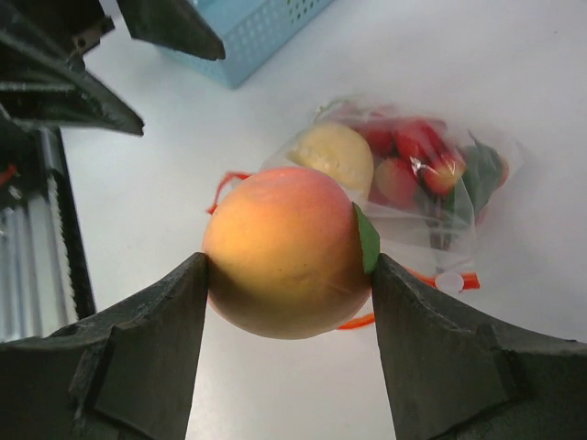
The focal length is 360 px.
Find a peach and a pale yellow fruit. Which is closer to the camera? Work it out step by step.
Peach: at (288, 279), depth ≈ 12.5 cm
Pale yellow fruit: at (331, 148), depth ≈ 28.5 cm
Compare the depths: 12.5 < 28.5
Closer: peach
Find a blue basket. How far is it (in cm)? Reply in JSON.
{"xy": [253, 27], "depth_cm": 46.0}
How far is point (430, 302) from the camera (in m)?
0.092
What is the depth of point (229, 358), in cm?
32.8
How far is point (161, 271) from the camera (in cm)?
38.6
